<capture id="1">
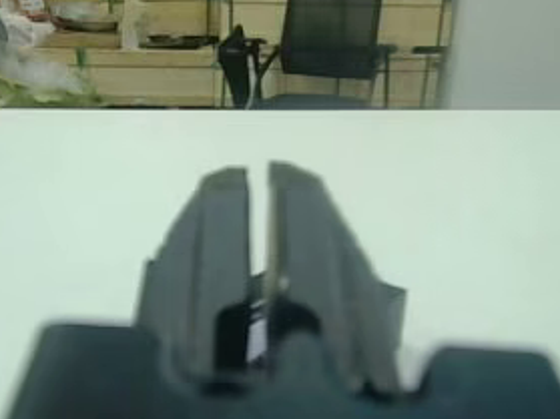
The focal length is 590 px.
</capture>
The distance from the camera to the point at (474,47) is 2.56 m.
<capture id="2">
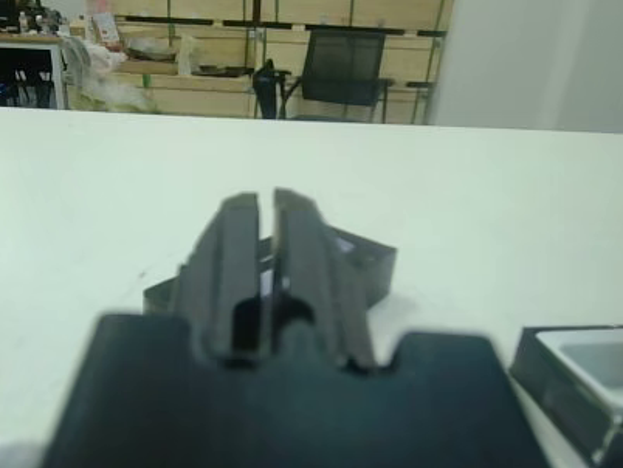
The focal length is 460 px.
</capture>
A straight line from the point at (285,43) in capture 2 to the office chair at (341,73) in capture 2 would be 0.38 m long.
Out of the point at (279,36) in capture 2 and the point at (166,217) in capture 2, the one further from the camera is the point at (279,36) in capture 2.
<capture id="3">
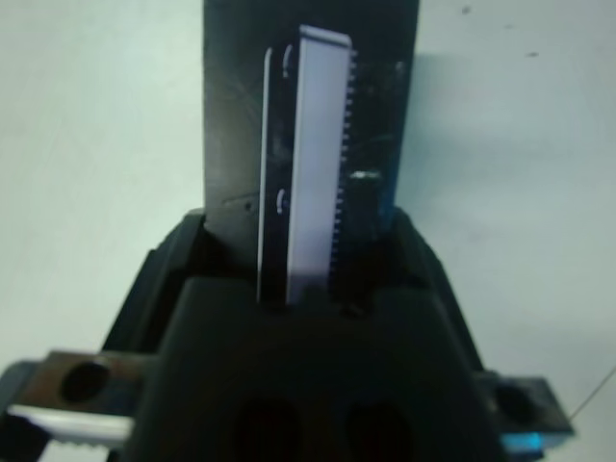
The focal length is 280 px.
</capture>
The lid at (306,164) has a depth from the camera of 0.08 m.
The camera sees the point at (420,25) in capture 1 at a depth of 2.58 m.
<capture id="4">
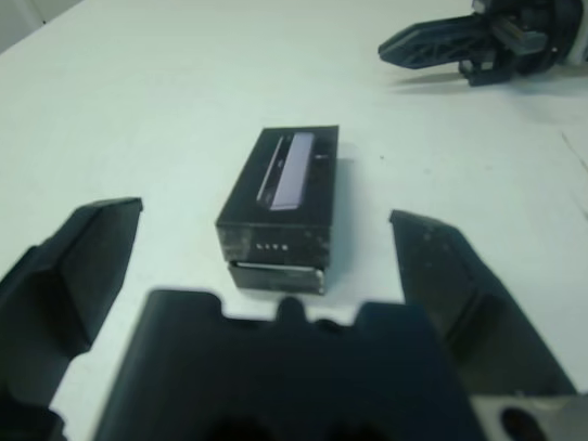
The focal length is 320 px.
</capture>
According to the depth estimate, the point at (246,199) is 0.16 m from the camera.
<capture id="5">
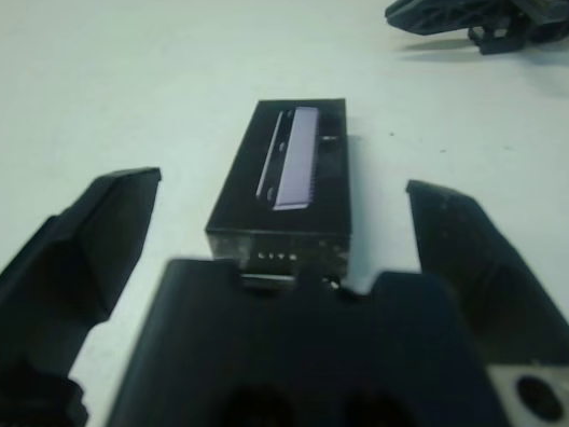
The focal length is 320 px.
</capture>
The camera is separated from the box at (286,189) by 0.13 m.
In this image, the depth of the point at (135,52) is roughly 0.30 m.
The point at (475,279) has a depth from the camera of 0.08 m.
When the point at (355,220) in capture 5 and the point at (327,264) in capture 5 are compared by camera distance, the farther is the point at (355,220) in capture 5.
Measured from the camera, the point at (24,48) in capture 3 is 0.15 m away.
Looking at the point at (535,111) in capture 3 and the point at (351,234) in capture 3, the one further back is the point at (535,111) in capture 3.
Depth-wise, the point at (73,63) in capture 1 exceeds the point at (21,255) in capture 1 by 2.18 m.
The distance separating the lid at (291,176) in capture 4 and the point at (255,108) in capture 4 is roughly 0.15 m.
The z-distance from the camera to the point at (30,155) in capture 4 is 0.29 m.
